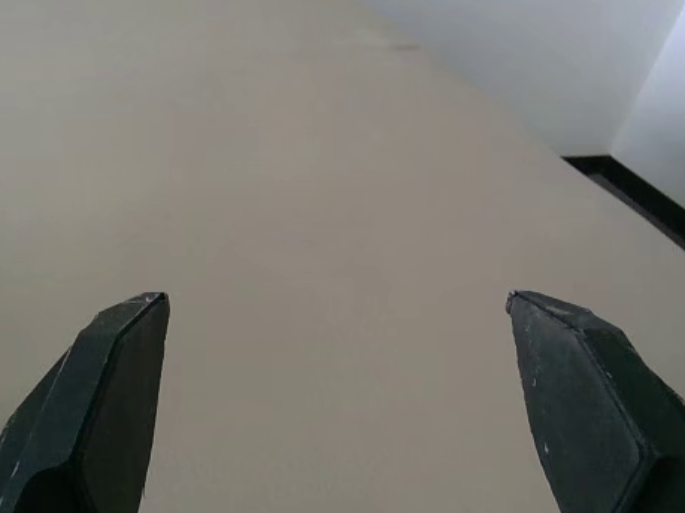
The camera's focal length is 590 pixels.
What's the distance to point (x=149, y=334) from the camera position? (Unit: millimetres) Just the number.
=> 106
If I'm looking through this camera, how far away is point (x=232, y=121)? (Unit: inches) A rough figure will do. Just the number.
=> 14
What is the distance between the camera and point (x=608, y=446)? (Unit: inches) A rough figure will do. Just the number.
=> 3
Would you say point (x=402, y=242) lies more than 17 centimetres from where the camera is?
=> Yep.
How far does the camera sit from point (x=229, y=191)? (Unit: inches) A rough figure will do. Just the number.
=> 11
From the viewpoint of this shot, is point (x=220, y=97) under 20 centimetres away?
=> Nope.
